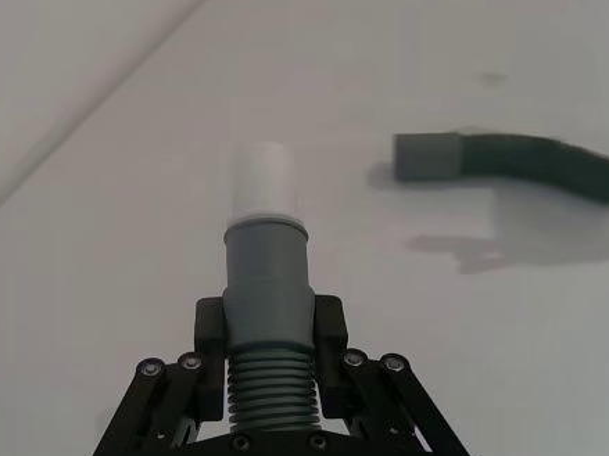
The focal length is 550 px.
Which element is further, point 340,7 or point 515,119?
point 340,7

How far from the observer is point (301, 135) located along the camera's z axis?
385mm

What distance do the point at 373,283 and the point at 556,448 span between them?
114mm

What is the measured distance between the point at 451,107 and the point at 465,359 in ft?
0.617

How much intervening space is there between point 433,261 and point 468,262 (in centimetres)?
1.8

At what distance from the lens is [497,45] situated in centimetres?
42.5

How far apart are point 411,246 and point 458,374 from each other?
0.261ft

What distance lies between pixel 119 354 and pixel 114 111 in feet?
0.697

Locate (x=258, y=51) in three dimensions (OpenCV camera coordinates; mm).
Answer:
(-39, -146, 459)

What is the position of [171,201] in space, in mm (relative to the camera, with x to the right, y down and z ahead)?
(-88, -17, 357)

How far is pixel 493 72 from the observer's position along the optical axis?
0.405m

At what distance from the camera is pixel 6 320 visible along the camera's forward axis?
0.304 m

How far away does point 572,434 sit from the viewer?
0.244 meters

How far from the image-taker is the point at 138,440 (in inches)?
4.60

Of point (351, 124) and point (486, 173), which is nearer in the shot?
point (486, 173)

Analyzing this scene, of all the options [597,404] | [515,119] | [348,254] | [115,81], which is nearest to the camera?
[597,404]

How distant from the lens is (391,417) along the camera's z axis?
0.127 m

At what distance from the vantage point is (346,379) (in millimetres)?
144

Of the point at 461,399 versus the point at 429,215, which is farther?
the point at 429,215

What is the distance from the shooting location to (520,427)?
24.7 centimetres

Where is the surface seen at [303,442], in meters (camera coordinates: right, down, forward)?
(0.000, 0.043, 0.108)

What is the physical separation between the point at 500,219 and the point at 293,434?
24.3 cm

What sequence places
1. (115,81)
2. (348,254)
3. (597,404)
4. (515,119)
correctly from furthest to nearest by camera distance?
(115,81)
(515,119)
(348,254)
(597,404)
